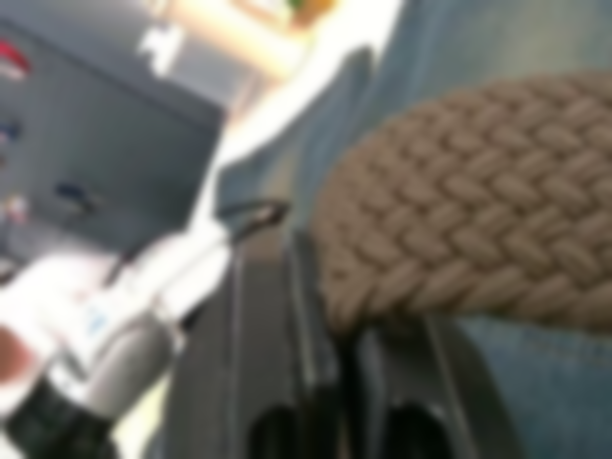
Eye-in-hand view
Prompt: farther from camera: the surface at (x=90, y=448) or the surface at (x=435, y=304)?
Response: surface at (x=90, y=448)

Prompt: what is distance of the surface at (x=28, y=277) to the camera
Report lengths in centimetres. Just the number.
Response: 88.9

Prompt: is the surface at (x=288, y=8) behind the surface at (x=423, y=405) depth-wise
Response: Yes.

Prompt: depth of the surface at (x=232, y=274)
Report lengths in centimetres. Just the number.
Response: 7.2

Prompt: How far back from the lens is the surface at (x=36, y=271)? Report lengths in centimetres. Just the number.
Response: 89.3

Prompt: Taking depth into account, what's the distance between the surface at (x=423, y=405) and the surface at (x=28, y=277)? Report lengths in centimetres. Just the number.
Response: 96.2

